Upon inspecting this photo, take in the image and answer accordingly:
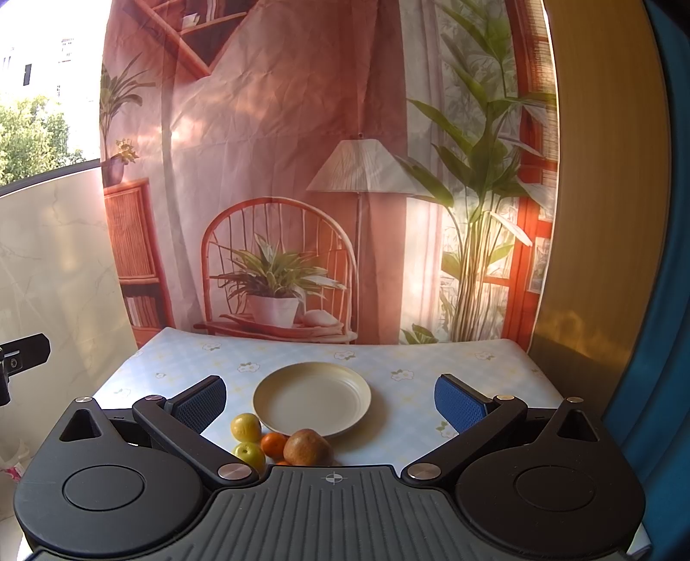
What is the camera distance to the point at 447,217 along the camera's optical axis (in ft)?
2.276

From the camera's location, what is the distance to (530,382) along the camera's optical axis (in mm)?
536

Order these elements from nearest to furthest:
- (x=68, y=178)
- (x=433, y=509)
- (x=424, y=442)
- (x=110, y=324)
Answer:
(x=433, y=509) < (x=424, y=442) < (x=68, y=178) < (x=110, y=324)

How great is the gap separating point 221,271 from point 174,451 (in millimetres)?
793

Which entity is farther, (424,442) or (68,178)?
(68,178)

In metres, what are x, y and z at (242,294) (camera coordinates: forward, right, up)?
(0.829, -0.232, 0.019)

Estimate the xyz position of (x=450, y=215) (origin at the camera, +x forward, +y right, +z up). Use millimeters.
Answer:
(691, 277, 198)

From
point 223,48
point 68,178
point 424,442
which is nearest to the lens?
point 424,442

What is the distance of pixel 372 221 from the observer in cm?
71.5

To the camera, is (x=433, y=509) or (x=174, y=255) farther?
(x=174, y=255)

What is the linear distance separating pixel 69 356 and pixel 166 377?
70.8 cm

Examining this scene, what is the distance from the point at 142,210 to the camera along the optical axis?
2.464ft

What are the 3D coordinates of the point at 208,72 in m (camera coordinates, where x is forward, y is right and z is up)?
(0.594, -0.296, 0.553)

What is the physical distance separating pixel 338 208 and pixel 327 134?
171 mm

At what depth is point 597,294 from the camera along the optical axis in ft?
1.993

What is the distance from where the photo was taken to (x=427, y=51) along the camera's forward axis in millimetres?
533

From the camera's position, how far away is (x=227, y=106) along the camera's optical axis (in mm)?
630

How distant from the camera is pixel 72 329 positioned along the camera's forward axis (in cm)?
90.5

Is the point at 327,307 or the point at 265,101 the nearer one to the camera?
the point at 265,101

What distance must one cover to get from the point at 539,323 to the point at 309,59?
2.881 ft

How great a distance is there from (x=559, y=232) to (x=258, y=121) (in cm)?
77.3

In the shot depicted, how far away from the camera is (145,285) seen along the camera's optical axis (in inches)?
33.38

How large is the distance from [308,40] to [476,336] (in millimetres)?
845
